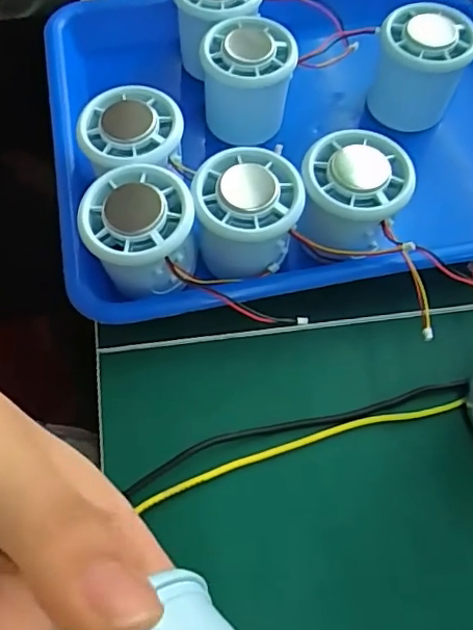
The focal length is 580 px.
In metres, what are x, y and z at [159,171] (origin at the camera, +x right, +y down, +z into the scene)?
(-0.039, -0.073, 0.290)

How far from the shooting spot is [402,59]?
343mm

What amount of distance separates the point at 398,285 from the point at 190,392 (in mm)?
128

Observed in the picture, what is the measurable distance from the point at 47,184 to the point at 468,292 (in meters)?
0.560

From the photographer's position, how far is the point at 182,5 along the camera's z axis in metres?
0.352

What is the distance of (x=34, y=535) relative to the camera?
11.2 centimetres

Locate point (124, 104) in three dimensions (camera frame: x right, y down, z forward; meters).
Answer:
(-0.061, -0.114, 0.311)

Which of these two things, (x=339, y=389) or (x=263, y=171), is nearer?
(x=263, y=171)

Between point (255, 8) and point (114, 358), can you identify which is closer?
point (114, 358)

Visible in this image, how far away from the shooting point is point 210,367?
0.324 meters

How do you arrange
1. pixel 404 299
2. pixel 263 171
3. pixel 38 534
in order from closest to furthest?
pixel 38 534, pixel 263 171, pixel 404 299

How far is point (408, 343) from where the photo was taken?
1.083 feet

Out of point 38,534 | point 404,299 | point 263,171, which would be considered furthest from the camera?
point 404,299

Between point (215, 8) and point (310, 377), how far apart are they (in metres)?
0.227

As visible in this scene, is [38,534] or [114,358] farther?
[114,358]

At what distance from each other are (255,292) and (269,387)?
6.0 cm

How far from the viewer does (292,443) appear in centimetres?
29.7

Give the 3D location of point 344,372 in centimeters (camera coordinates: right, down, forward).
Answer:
(6.1, 3.2, 33.0)

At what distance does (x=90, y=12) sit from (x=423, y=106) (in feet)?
0.761

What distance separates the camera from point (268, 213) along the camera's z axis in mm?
288

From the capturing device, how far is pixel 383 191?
0.294m

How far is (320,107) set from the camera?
0.428 m
